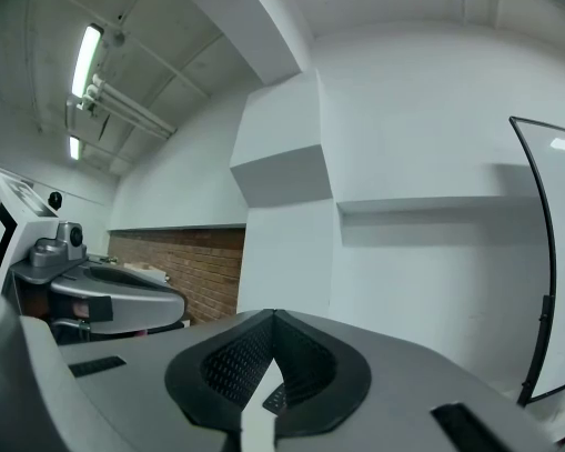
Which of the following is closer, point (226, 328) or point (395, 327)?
point (226, 328)

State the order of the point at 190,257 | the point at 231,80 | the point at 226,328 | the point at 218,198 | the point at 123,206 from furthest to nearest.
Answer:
the point at 123,206
the point at 231,80
the point at 190,257
the point at 218,198
the point at 226,328

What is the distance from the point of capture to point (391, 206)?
0.588m

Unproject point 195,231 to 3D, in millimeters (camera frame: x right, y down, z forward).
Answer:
(-707, 46, 1275)

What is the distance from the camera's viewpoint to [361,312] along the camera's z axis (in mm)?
618

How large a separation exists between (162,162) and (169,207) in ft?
3.031

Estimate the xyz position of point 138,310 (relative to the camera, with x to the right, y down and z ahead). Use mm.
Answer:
(-104, 62, 91)

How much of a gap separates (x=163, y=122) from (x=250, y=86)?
4.767ft

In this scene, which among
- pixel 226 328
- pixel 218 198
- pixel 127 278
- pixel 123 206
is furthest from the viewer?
pixel 123 206

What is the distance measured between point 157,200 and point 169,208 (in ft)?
1.345

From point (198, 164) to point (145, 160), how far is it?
6.809ft

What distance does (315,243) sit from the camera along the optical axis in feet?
1.959

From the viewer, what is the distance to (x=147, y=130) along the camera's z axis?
5.827 ft

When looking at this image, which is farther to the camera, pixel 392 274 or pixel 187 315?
pixel 187 315

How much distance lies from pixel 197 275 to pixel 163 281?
1.476 feet

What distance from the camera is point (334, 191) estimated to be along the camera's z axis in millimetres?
615

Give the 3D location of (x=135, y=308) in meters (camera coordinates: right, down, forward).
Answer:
(-0.105, 0.059, 0.090)

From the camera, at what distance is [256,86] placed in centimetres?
122.7

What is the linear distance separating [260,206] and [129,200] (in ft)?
9.889

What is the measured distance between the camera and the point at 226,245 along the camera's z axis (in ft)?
3.510

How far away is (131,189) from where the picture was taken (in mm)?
2387

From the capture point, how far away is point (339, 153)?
66.0cm

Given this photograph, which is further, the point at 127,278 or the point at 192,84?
the point at 192,84
